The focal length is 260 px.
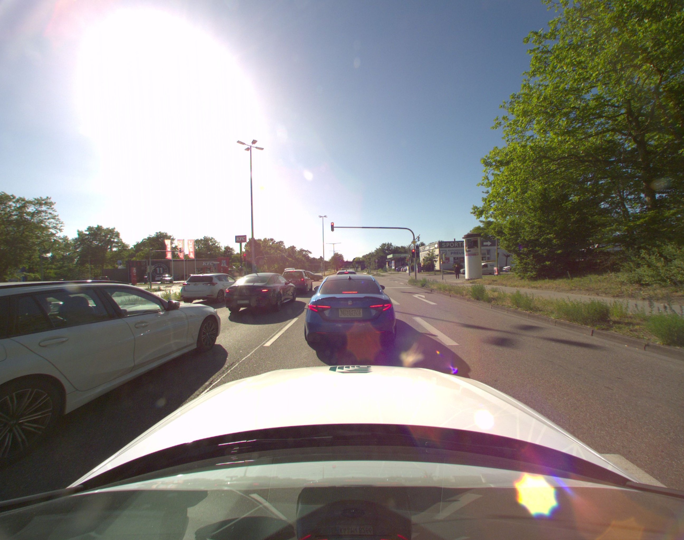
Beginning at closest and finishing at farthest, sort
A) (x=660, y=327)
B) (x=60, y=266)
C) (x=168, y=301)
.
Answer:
(x=168, y=301) < (x=660, y=327) < (x=60, y=266)

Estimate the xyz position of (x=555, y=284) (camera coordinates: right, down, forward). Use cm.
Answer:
(1041, 80, 1273)

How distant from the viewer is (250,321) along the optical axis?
7.78 metres

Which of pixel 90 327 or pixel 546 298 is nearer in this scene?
pixel 90 327

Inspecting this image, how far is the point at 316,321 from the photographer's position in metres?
4.69

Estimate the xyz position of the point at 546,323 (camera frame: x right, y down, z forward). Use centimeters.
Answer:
(542, 149, 696)

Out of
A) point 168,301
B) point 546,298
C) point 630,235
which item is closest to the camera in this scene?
point 168,301

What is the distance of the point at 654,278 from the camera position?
9057 millimetres

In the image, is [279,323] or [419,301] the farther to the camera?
[419,301]

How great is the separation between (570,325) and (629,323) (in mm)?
1001

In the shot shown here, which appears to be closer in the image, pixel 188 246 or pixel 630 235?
pixel 630 235

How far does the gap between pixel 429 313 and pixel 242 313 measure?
6.57m

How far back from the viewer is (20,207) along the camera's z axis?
20021mm

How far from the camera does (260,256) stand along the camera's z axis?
73697 millimetres

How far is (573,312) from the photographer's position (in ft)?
20.7

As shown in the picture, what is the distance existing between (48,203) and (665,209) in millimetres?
40639

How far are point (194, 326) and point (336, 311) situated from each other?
250 centimetres

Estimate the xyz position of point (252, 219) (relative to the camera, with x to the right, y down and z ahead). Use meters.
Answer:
(-9.60, -4.92, 26.18)

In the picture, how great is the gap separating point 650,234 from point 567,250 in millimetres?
3519

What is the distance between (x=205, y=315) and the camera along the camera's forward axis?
485cm

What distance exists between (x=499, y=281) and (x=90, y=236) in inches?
4100

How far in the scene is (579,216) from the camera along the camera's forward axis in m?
12.4

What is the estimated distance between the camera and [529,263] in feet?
49.8
